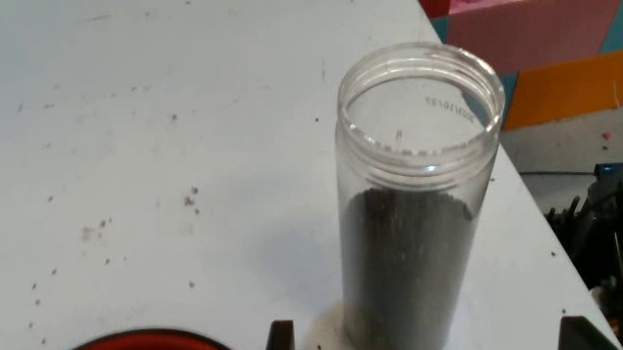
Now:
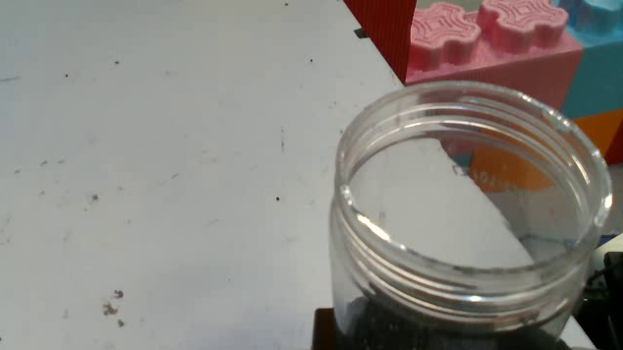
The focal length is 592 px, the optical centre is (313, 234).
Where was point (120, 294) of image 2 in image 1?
[195, 190]
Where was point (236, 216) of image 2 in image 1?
[283, 134]
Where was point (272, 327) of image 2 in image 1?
[309, 218]
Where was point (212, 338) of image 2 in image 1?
[264, 224]
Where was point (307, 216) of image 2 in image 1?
hidden
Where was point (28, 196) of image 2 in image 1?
[123, 115]
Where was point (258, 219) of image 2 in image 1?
[301, 137]
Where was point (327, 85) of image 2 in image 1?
[364, 22]
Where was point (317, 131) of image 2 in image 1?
[353, 63]
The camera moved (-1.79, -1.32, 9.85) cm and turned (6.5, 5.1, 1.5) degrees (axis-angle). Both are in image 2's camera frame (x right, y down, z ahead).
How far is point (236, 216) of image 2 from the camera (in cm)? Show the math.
Match in image 1: (283, 134)
Lens distortion: small
With the camera's turn undone = (283, 134) rotated by (-6.5, -5.1, -1.5) degrees = (229, 203)
Disparity in y = 203 - 216 = -13 px
Pixels from centre = 203 - 234 = -31 px
Depth = (focal length * move down - pixels from centre * move ahead) / disparity = (592 * (-1.32) - (-31) * 9.85) / (-13) = (-781.44 - (-305.35)) / (-13) = -476.09 / (-13) = 36.6 cm
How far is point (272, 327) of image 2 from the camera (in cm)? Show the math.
Match in image 1: (309, 218)
Lens distortion: small
With the camera's turn undone = (309, 218) rotated by (-6.5, -5.1, -1.5) degrees = (256, 286)
Disparity in y = 286 - 327 = -41 px
Pixels from centre = 286 - 234 = 52 px
Depth = (focal length * move down - pixels from centre * move ahead) / disparity = (592 * (-1.32) - 52 * 9.85) / (-41) = (-781.44 - 512.2) / (-41) = -1293.64 / (-41) = 31.6 cm
